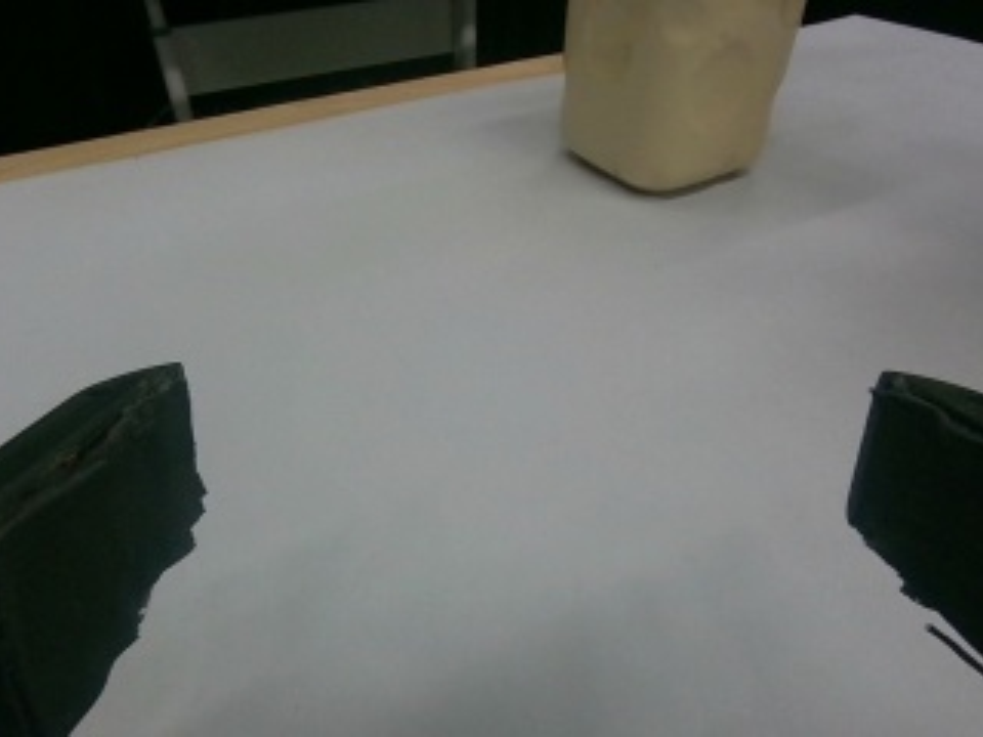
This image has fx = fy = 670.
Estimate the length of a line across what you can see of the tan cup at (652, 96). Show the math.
Actual span ≈ 9.7 cm
Opposite edges: (563, 96), (775, 96)
Span in the image = 775 − 563 = 212 px
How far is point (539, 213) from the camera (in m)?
0.306
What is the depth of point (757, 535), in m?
0.173
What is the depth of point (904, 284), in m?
0.260
